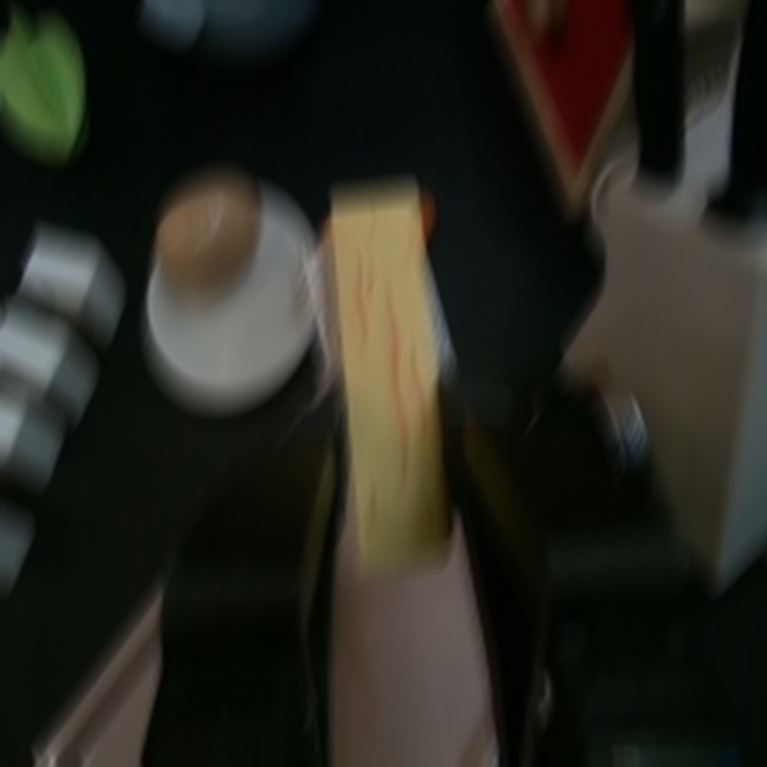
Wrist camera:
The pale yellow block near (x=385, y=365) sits 131 mm from the camera.
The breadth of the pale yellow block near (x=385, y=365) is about 22 mm.
